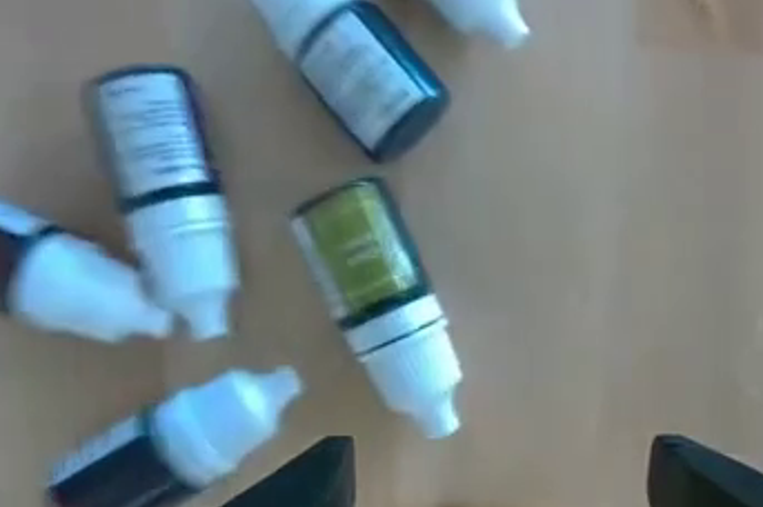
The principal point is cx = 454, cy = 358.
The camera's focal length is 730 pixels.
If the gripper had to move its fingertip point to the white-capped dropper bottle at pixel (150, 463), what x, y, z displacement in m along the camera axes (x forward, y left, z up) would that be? (0.021, 0.065, -0.001)
